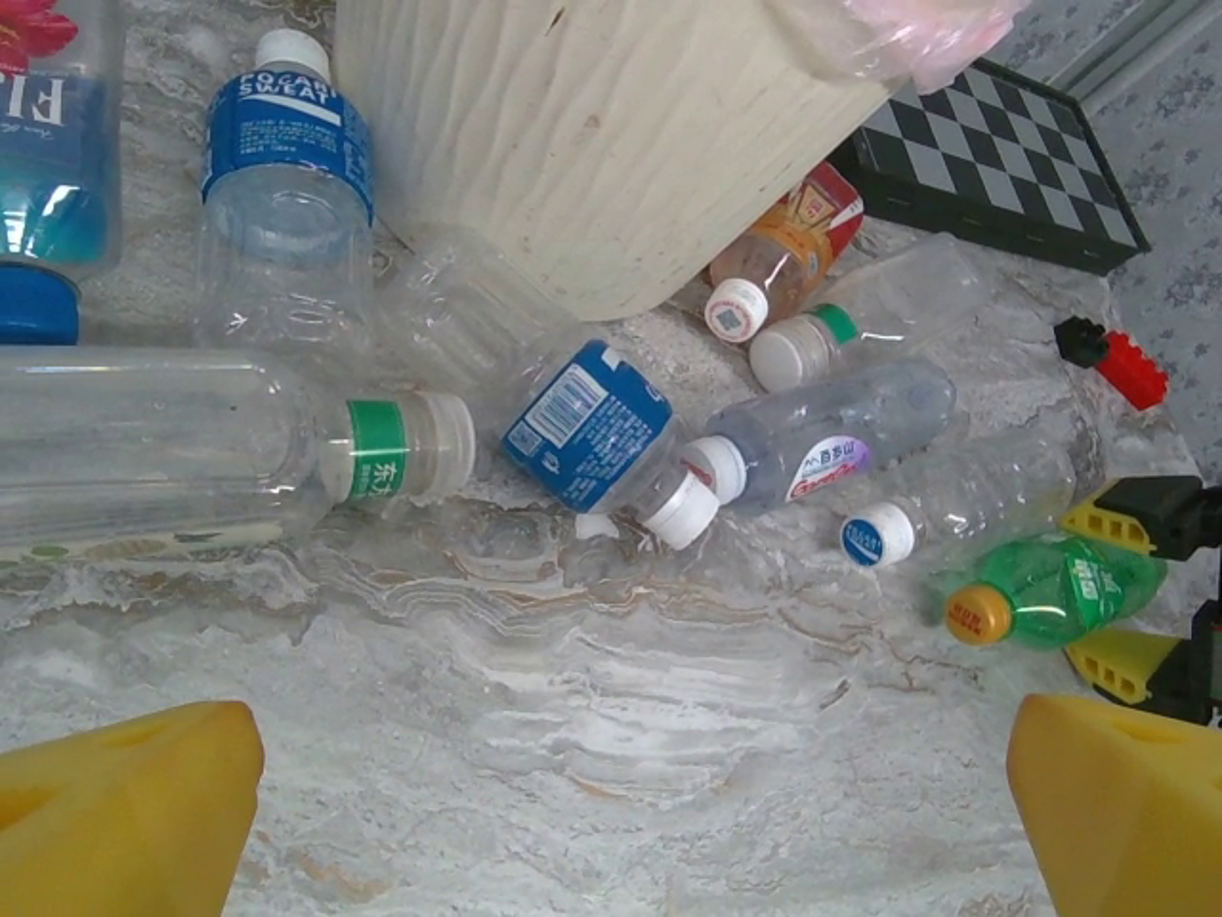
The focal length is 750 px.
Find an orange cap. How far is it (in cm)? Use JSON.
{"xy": [978, 610], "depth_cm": 38.6}
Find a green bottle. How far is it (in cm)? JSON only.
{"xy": [1037, 593], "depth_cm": 39.3}
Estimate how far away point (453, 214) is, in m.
0.322
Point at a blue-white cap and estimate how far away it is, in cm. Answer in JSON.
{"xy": [41, 300], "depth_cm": 24.1}
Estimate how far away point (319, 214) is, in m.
0.276
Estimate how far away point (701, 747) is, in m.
0.325
